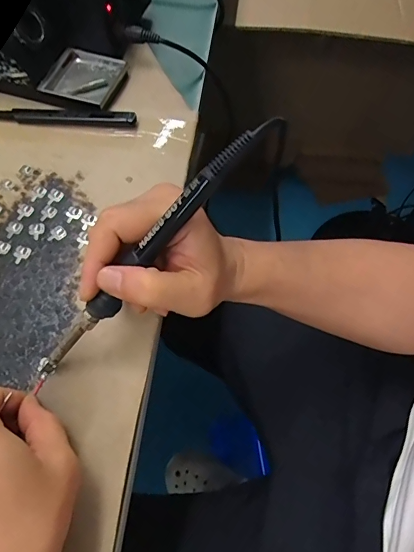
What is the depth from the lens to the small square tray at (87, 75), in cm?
41.0
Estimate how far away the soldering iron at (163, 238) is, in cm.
24.8
